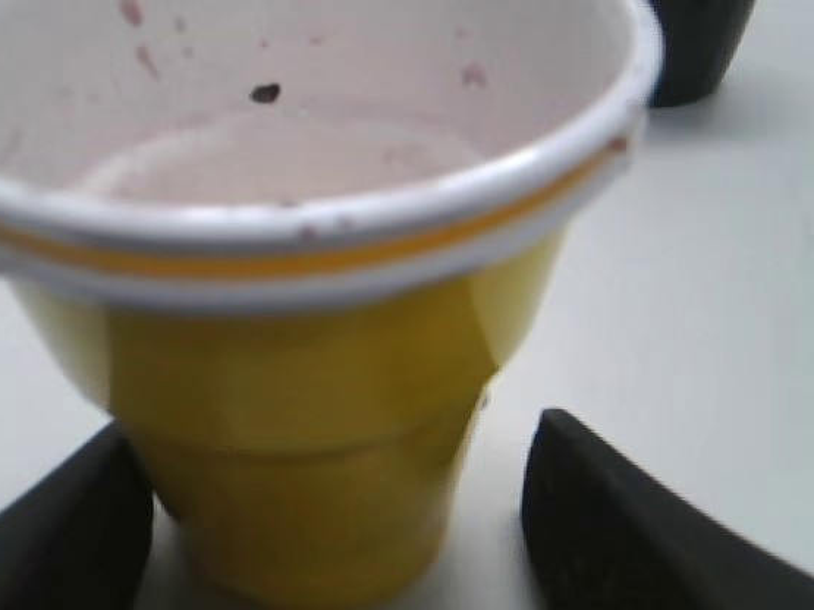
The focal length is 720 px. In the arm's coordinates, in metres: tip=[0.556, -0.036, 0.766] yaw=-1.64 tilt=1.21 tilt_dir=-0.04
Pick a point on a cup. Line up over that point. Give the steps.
Cup: at (302, 368)
Going straight down, the gripper lands at: (344, 514)
Error right in the picture ~ 0.000 m
Error up in the picture ~ -0.022 m, ignoring height (the point only appears above the landing spot because of the viewpoint)
Picture right, in the arm's axes = (cos(yaw), sin(yaw)) = (cos(-1.64), sin(-1.64)) = (-0.069, -0.998)
Picture up, in the arm's axes = (-sin(yaw), cos(yaw)) = (0.998, -0.069)
Move = error right * picture right + error up * picture up = 0.000 * (-0.069, -0.998) + (-0.022) * (0.998, -0.069) = (-0.022, 0.002) m
New position = tip + move = (0.556, -0.036) + (-0.022, 0.002) = (0.534, -0.034) m
Distance to move = sqrt((-0.022)**2 + 0.002**2) = 0.022 m
Lined up before the move (within 0.02 m)? 0.022 >= 0.02, so no
